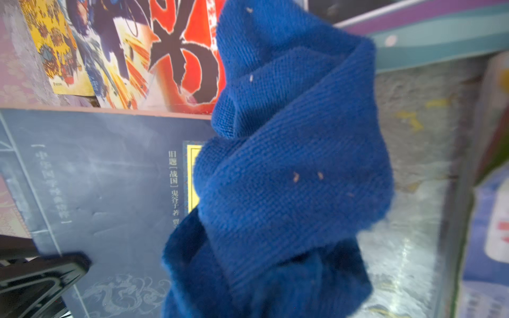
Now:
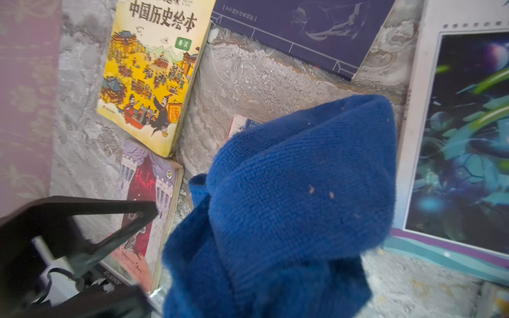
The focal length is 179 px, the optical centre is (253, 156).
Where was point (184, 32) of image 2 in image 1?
out of view
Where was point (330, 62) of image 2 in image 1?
out of view
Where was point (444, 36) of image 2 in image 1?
out of view
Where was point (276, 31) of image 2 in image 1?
out of view
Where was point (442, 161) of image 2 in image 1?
out of view
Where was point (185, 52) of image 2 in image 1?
out of view
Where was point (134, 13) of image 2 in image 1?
out of view
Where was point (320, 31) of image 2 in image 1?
out of view
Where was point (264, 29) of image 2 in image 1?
out of view
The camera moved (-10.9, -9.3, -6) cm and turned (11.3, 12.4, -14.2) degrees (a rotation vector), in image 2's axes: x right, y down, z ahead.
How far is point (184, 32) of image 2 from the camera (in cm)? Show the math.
Same point in image 1: out of view, so can't triangulate
Depth by eye ~ 25.0 cm
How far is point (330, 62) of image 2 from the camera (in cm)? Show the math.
Same point in image 1: out of view, so can't triangulate
Depth by eye ~ 17.9 cm
